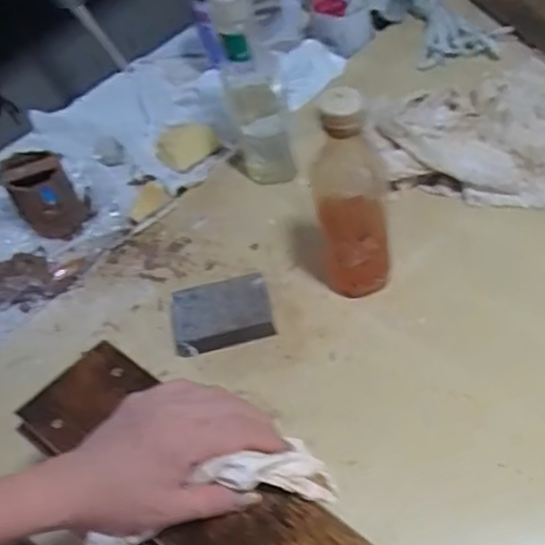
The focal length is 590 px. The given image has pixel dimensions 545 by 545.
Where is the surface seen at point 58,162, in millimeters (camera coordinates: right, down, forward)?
(-223, -105, 790)

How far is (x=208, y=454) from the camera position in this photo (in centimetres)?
38.7

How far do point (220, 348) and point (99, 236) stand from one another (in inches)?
9.38

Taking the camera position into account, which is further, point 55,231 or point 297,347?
point 55,231

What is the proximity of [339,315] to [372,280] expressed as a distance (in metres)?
0.052

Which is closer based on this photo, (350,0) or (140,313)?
(140,313)

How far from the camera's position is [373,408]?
0.553m

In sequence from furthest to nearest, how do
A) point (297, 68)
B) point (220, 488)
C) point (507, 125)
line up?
point (297, 68) → point (507, 125) → point (220, 488)

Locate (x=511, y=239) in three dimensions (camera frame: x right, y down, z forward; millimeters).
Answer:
(268, -38, 646)

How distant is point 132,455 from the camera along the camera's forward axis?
1.262 ft

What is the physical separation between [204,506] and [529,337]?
0.362m

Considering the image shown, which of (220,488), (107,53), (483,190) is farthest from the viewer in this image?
(107,53)

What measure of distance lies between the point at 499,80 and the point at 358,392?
17.73 inches

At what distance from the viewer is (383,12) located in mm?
942

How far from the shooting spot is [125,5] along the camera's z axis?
1868 millimetres

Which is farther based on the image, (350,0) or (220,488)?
(350,0)

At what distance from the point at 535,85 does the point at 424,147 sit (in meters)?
0.214

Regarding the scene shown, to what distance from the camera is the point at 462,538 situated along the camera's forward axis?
1.492ft

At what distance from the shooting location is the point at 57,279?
760mm

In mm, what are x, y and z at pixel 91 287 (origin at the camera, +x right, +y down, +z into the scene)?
(-188, 28, 733)

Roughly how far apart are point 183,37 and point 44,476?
30.34 inches

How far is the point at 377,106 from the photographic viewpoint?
78.8cm

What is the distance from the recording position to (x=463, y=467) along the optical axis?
19.38 inches
